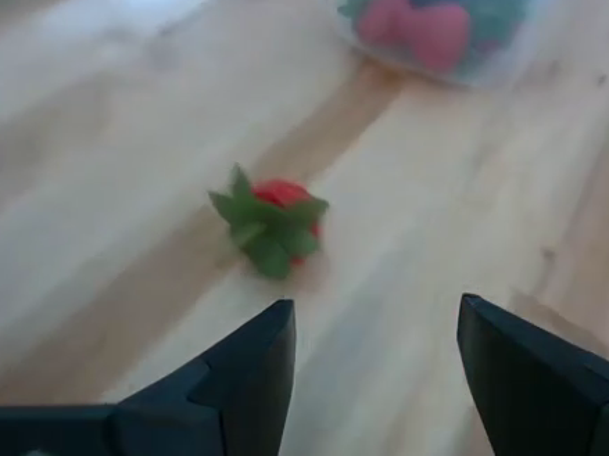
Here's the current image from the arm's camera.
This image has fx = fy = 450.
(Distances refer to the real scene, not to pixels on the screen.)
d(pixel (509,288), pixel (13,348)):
0.176 meters.
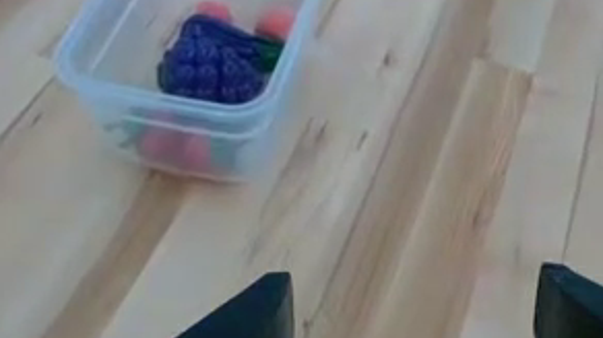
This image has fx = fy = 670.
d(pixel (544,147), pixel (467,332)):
0.147 meters.
